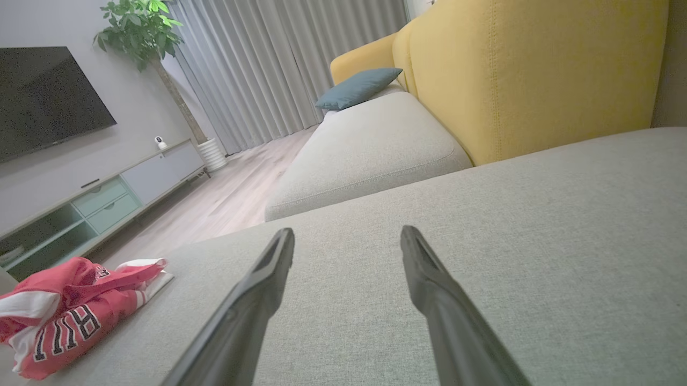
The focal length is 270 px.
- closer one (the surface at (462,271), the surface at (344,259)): The surface at (462,271).
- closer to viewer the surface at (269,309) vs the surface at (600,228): The surface at (269,309).
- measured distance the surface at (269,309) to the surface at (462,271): 217 mm.
